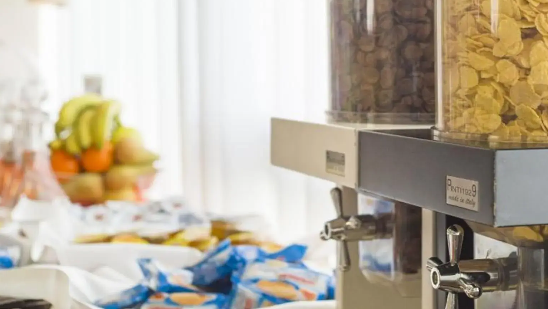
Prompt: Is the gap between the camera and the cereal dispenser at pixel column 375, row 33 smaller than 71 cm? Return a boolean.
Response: False

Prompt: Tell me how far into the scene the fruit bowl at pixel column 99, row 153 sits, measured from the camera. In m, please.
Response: Its depth is about 3.325 m.

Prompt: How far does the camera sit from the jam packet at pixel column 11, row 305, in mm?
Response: I'd say 1831 mm.

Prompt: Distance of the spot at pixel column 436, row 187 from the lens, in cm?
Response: Approximately 141.1 cm.

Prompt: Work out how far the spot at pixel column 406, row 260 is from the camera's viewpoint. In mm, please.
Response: 1629 mm from the camera.

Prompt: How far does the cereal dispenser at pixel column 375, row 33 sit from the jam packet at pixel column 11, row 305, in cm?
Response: 50.4 cm or so.

